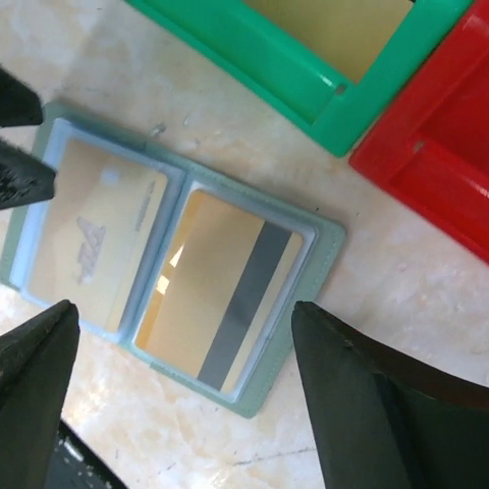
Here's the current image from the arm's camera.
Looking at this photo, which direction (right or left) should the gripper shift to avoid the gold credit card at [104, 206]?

right

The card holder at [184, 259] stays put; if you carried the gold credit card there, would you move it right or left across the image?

right

